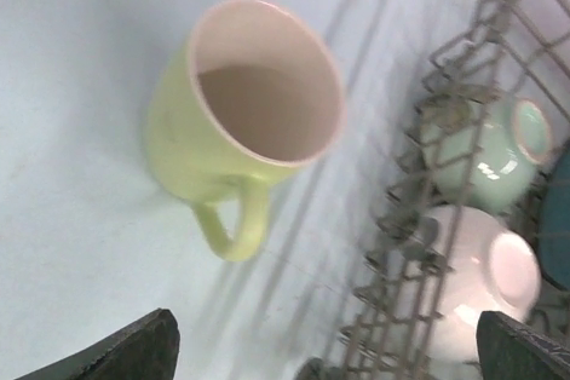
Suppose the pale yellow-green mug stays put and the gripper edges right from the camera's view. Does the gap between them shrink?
No
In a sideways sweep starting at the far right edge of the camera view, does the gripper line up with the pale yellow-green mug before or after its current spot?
After
